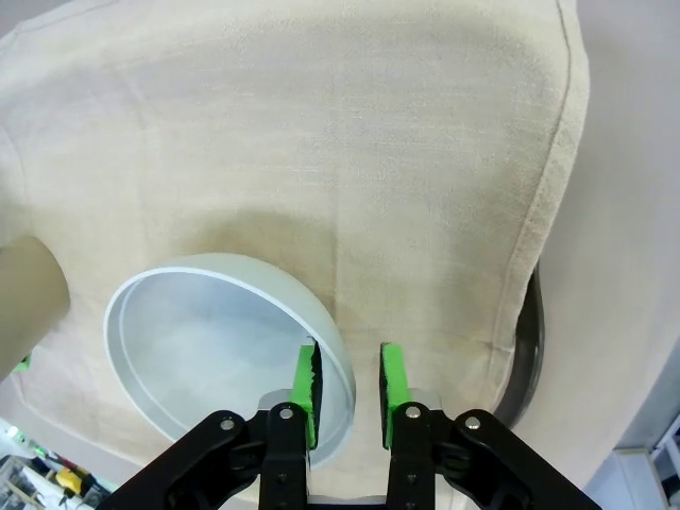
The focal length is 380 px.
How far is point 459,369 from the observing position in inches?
7.35

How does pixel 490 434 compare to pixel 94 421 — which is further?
pixel 94 421

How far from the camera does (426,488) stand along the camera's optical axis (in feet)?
0.247

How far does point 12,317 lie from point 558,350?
0.304 meters

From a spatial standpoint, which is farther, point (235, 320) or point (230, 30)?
point (235, 320)

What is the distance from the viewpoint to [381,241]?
16.6cm

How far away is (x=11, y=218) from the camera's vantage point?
202mm

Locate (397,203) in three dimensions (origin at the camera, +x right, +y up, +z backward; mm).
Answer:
(23, 25, -158)

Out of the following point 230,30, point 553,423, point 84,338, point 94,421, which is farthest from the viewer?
point 94,421

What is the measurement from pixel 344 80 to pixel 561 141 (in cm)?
8.5

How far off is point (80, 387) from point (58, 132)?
8.65 inches

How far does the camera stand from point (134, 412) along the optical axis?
0.264 metres

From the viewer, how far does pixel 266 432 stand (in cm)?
9.5

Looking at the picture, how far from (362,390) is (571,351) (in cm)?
11.7

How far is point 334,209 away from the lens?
0.163 metres

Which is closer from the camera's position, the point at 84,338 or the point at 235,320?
the point at 235,320

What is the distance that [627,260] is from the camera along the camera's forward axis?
151 mm

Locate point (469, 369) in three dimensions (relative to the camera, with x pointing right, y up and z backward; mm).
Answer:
(65, -54, -184)

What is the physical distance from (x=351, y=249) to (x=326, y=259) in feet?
0.042

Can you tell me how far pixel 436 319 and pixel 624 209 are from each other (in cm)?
10.5

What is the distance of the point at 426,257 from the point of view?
0.166 meters

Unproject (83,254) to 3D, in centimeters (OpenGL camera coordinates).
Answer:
(-15.7, 0.5, -20.0)

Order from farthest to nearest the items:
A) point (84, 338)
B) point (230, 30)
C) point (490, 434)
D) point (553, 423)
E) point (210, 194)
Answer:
point (84, 338), point (553, 423), point (210, 194), point (230, 30), point (490, 434)
